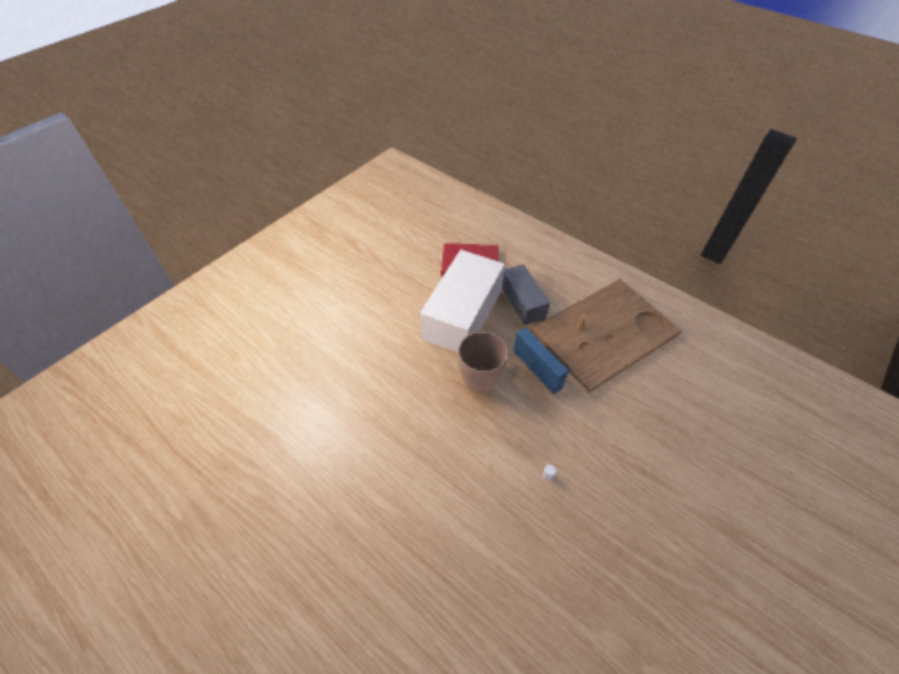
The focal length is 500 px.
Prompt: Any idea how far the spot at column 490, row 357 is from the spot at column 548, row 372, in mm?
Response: ~96 mm.

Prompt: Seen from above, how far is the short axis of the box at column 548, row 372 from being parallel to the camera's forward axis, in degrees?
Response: ~56°.

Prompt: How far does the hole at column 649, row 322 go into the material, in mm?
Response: ~9 mm.

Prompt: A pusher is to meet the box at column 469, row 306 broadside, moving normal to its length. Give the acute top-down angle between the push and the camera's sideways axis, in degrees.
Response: ~24°.

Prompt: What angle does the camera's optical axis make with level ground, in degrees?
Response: ~53°.

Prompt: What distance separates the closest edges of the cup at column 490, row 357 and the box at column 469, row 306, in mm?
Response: ~15 mm.

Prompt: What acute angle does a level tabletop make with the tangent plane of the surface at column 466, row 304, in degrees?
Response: ~0°.

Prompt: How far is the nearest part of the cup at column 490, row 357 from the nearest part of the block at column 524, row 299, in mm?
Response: ~106 mm.

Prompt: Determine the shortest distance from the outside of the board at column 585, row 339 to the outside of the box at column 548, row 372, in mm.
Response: ~30 mm.

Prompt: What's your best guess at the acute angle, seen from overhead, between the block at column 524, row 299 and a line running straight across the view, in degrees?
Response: ~69°.

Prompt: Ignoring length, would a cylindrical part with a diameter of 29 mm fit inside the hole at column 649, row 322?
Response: Yep.

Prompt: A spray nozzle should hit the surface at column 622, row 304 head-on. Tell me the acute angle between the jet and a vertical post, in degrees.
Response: ~0°.

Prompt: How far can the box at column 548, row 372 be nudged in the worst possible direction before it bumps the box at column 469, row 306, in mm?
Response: ~68 mm.

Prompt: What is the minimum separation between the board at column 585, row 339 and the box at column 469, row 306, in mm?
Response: ~80 mm.

